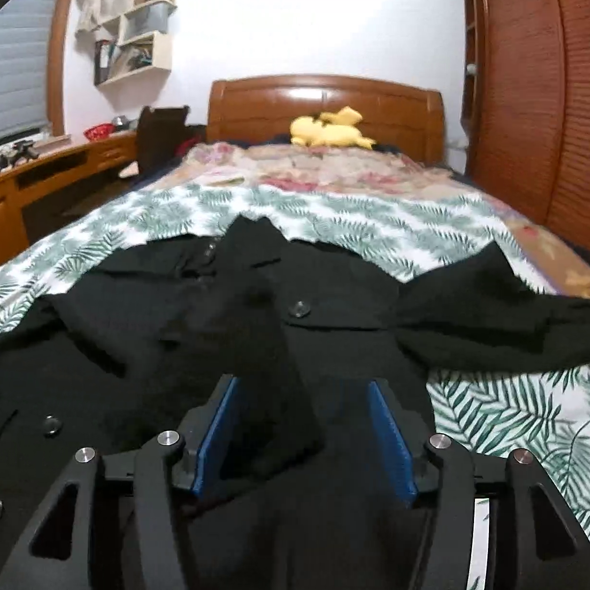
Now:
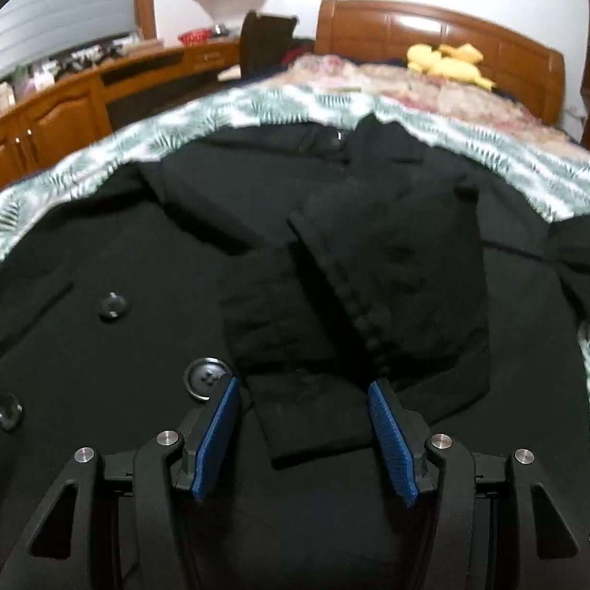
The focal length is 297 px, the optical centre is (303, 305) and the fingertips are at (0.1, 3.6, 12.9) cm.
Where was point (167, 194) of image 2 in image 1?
[74, 326]
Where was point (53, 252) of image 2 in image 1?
out of view
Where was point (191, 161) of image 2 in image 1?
[91, 294]
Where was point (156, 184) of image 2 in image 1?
[65, 316]
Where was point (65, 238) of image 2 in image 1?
[3, 368]
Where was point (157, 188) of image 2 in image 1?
[66, 320]
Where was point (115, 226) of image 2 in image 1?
[40, 355]
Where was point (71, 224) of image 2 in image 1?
[5, 356]
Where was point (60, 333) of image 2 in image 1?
[17, 447]
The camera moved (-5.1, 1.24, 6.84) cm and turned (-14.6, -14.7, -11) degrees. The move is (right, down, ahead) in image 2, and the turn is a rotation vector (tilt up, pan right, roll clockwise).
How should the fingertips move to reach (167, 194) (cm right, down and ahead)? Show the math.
Same point in image 1: (74, 326)
Lens distortion: too large to triangulate
Depth by eye ≈ 23.6 cm
Right of the camera ≈ -12.4 cm
Down from the camera ≈ -10.1 cm
From the fingertips = (right, down, depth) - fingertips = (-12.4, -10.1, 23.6) - (0.1, 3.6, 12.9) = (-12.5, -13.7, 10.7) cm
Between the fingers? no
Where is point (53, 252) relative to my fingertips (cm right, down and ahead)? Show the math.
Same point in image 1: out of view, so can't triangulate
Depth by eye ≈ 18.4 cm
Right of the camera ≈ -21.5 cm
Down from the camera ≈ -4.5 cm
From the fingertips = (right, down, depth) - fingertips = (-21.5, -4.5, 18.4) - (0.1, 3.6, 12.9) = (-21.6, -8.1, 5.5) cm
Between the fingers? no
